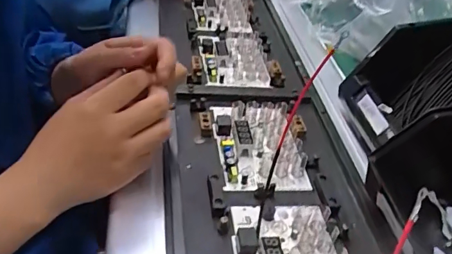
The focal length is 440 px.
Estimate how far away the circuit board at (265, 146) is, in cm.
48.3
